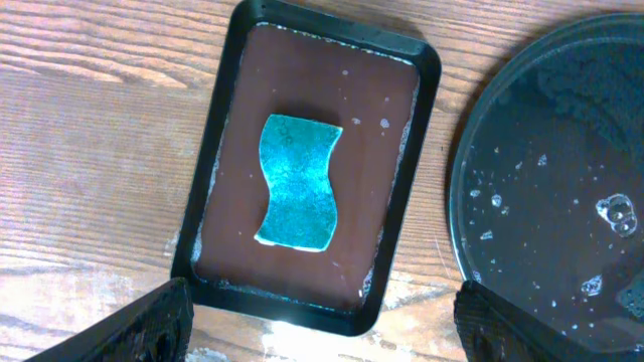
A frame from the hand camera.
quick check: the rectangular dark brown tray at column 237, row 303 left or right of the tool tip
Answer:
Left.
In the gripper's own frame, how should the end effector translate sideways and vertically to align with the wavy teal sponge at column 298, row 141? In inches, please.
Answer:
Left 0.9 in; down 0.9 in.
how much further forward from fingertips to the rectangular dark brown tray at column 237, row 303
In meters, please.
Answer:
0.153 m.
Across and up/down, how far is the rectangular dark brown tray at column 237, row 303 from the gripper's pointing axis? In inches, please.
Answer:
Left 3.2 in; down 6.5 in.
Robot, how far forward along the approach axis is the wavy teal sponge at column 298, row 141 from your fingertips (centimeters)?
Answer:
20.4 cm.
